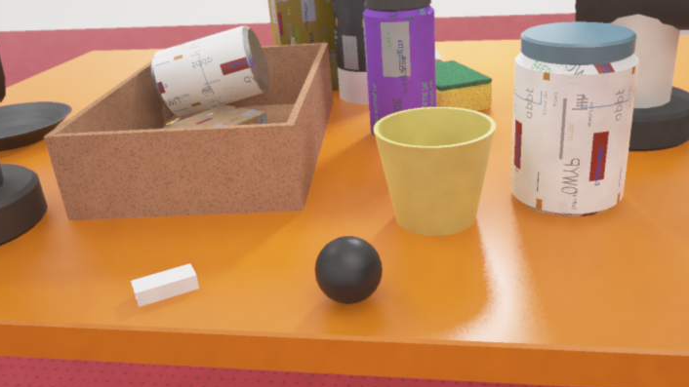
> what is distance of the can at pixel (211, 71) to the camera
(in m) Answer in a sentence.
The camera depth at the can at pixel (211, 71) is 0.681 m.
> Where along the depth axis is point (640, 125), counting from the camera? (in m) Answer in a sentence.
From the viewpoint of this photo, point (640, 125) is 0.578 m away.
> Now find how far the jar at pixel (573, 116) is from the plate at pixel (23, 122). (in m) Answer in a sentence.
The jar at pixel (573, 116) lies at a distance from the plate at pixel (23, 122) of about 0.659 m.
> Let me know how far beyond the jar at pixel (573, 116) the plate at pixel (23, 122) sits along the viewing direction. (in m) Answer in a sentence.
The depth of the plate at pixel (23, 122) exceeds that of the jar at pixel (573, 116) by 0.356 m.
> Could you estimate how far the cup at pixel (435, 174) is from the camera? (in m) Answer in a sentence.
The distance between the lens and the cup at pixel (435, 174) is 0.446 m.
> How far is the cup at pixel (435, 174) located from the can at pixel (211, 71)? (in m) Answer in a sentence.
The real-world distance between the cup at pixel (435, 174) and the can at pixel (211, 71) is approximately 0.331 m.
